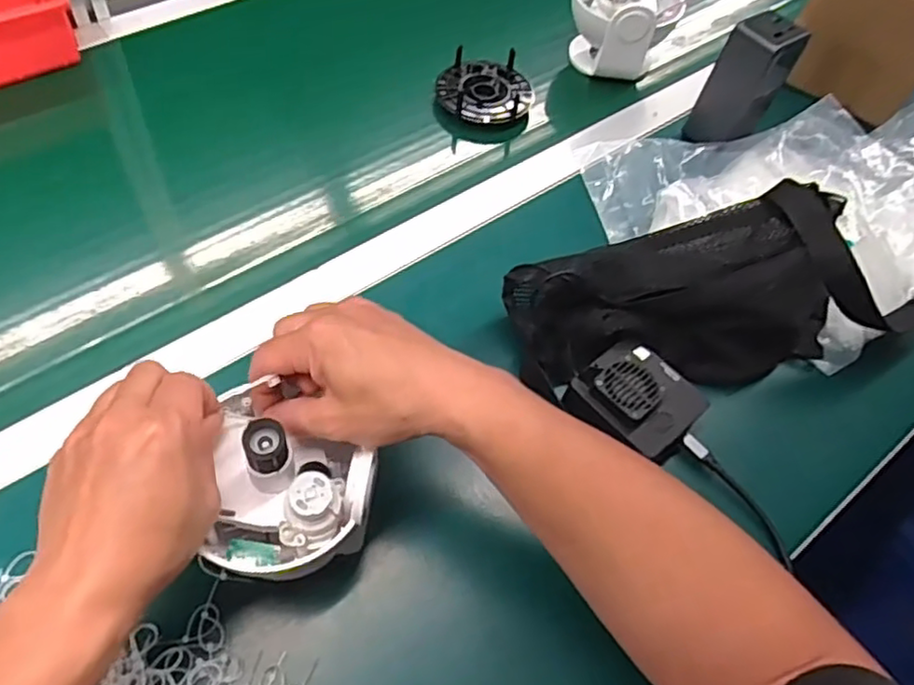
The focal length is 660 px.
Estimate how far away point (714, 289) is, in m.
0.46
